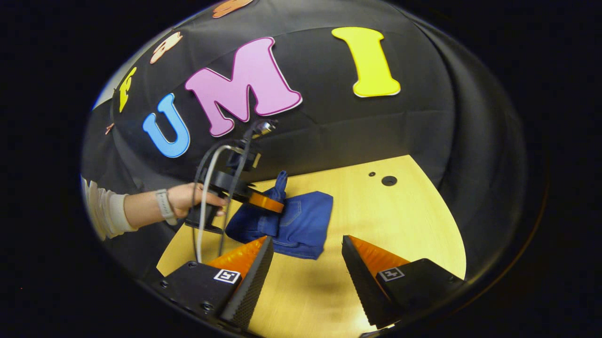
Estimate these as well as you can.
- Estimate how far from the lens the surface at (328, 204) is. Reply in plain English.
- Roughly 45.7 cm.
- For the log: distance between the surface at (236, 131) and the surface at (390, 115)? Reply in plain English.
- Roughly 56.2 cm in a straight line.
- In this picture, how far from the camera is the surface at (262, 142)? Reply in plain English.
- Approximately 55.4 cm.
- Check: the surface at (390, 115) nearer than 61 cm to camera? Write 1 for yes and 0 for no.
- 1
